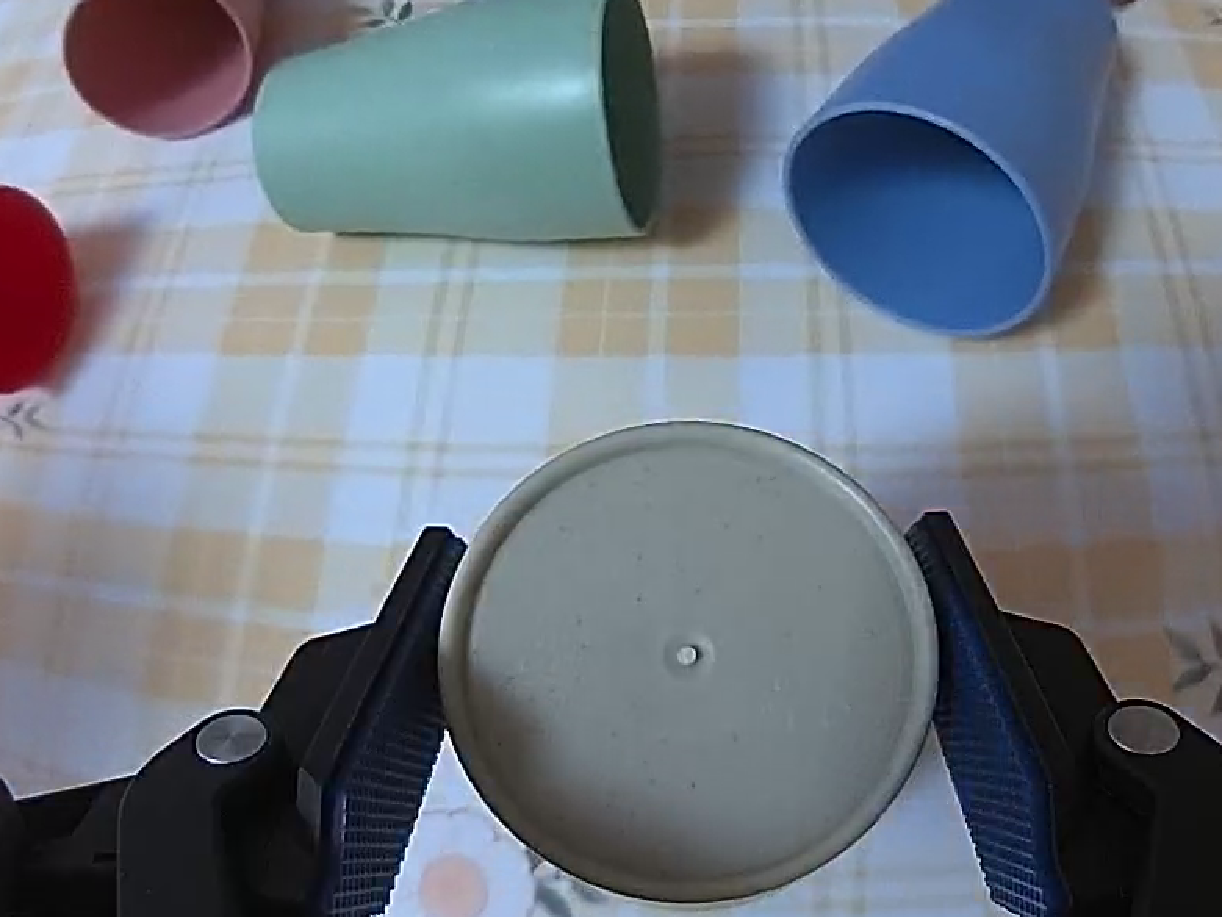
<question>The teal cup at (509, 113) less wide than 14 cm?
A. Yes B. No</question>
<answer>A.</answer>
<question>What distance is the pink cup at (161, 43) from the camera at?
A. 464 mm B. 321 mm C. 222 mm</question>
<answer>B.</answer>
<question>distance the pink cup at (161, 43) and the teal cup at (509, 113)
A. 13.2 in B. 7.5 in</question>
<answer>B.</answer>
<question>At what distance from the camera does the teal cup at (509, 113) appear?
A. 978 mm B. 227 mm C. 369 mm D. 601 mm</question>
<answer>B.</answer>
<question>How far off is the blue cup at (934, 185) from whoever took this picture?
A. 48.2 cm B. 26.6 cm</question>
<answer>B.</answer>
